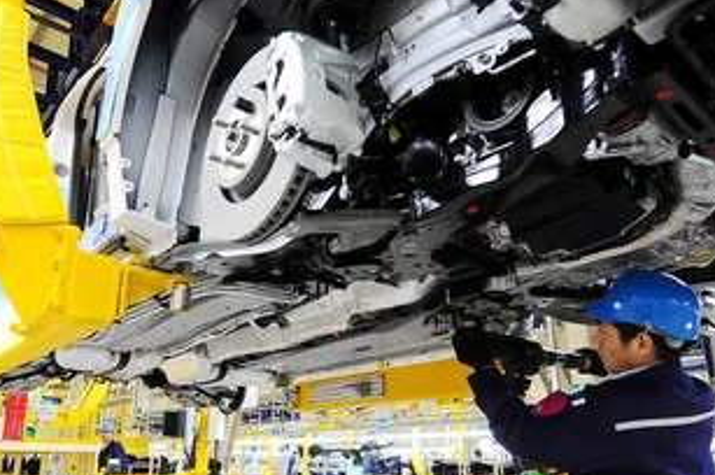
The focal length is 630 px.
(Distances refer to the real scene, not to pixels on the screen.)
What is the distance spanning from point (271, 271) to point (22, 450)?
39.0 feet

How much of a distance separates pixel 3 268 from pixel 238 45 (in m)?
1.03

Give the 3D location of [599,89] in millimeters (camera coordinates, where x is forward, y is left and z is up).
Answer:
(1216, -448, 268)

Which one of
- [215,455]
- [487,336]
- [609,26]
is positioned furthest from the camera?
[215,455]

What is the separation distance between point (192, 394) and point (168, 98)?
10.0 ft

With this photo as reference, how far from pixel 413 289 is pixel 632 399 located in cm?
103

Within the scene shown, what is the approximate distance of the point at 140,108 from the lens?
6.99 feet

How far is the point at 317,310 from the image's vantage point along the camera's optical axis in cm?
288

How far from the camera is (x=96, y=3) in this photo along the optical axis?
12.8ft

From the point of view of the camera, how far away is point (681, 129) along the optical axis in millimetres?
1271

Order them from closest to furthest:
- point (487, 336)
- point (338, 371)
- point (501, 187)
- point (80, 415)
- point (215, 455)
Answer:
point (501, 187) < point (487, 336) < point (338, 371) < point (80, 415) < point (215, 455)

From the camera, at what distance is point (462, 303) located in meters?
2.47

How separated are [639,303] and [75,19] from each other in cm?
384

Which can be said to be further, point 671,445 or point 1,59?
point 1,59

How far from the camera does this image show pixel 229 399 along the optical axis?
4.69 m

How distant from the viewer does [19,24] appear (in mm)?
2491

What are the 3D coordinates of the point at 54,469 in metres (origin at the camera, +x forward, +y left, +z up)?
(17.61, 8.79, -6.74)

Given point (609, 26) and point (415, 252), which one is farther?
point (415, 252)

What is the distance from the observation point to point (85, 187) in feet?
9.71

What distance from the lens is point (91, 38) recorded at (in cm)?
357

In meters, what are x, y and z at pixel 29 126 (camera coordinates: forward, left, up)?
(2.22, 1.14, 0.37)

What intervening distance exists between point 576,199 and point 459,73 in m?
0.51

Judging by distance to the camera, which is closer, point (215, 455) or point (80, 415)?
point (80, 415)
